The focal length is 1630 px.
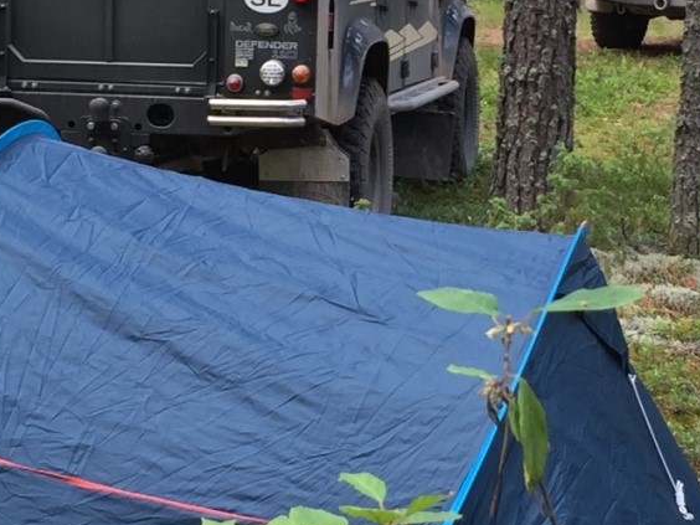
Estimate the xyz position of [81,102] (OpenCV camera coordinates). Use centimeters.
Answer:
(-131, -78, 801)

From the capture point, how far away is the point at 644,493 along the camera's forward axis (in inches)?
175

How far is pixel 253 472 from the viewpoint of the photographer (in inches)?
163

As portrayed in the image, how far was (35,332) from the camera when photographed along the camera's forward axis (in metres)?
4.42

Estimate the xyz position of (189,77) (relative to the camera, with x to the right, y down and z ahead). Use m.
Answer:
(-0.78, -0.90, 7.96)

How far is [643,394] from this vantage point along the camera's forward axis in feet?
15.9

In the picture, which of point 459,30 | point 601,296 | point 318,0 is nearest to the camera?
point 601,296

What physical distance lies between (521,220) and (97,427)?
452 centimetres

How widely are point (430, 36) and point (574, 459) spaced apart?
652 centimetres

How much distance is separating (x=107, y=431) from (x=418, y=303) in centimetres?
90

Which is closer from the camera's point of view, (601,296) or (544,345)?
(601,296)

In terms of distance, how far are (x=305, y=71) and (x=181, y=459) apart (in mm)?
3893

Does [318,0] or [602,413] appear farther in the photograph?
[318,0]

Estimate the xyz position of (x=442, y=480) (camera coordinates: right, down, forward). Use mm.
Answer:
(230, 539, 4076)

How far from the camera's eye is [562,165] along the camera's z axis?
350 inches

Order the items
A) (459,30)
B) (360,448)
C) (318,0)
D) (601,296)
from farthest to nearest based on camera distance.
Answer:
(459,30), (318,0), (360,448), (601,296)

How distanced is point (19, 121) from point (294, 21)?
1.55m

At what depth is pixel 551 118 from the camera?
9020 millimetres

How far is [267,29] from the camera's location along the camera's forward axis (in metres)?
7.80

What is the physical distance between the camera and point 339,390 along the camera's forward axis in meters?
4.26

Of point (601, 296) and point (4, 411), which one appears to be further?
point (4, 411)

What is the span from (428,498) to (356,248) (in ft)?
7.82

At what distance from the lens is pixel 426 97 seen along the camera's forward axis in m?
9.92
